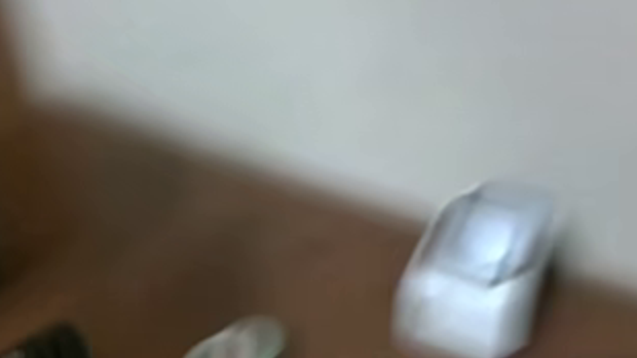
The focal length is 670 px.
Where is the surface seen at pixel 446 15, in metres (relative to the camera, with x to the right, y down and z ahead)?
(0.116, -0.148, 0.585)

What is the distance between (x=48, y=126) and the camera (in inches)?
39.38

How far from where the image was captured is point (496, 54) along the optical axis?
1.878 feet

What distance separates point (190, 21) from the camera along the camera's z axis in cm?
80.5

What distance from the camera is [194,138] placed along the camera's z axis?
90.8 centimetres

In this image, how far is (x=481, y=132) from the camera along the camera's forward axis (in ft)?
2.039

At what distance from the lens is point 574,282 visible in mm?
613

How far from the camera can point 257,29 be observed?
0.742 meters

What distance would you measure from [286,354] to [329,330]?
44 millimetres

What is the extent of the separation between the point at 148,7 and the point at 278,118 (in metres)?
0.219

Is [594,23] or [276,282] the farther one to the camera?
[276,282]

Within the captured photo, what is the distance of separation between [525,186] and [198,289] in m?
0.326

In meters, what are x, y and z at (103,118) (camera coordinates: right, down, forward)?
(-0.303, -0.090, 1.005)

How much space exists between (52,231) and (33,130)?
27.2 cm

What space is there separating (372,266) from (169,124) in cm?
39.8

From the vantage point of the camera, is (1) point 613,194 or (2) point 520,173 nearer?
(1) point 613,194

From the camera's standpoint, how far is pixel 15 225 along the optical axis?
2.592 feet

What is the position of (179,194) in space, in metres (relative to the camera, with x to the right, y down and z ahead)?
(-0.157, 0.016, 0.810)

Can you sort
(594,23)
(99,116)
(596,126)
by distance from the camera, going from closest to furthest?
(594,23)
(596,126)
(99,116)

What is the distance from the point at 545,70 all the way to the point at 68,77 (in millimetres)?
734

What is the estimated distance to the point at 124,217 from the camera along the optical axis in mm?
784

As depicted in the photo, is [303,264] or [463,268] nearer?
[463,268]

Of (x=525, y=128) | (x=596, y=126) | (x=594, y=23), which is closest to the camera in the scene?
(x=594, y=23)
